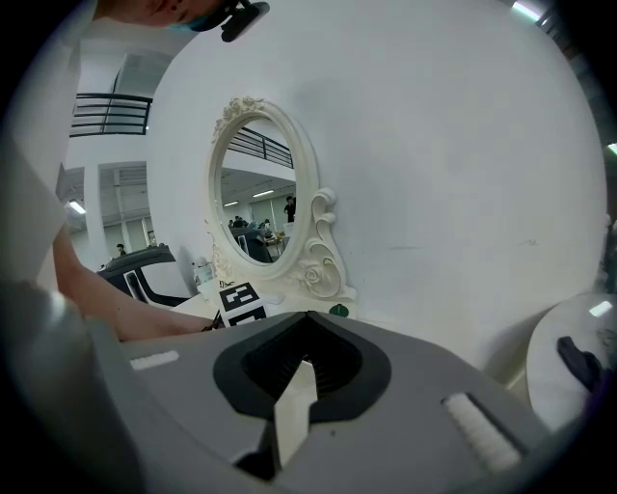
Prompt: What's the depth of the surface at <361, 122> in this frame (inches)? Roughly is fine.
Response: Somewhere near 12in.

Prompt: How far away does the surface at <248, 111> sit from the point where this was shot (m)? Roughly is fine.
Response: It's 0.38m away.

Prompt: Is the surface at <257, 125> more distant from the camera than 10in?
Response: Yes.

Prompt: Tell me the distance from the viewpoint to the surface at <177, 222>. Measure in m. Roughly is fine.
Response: About 0.88m from the camera.

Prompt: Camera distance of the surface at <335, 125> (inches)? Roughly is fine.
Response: 13in.

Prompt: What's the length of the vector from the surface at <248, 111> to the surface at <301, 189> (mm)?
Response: ~362mm

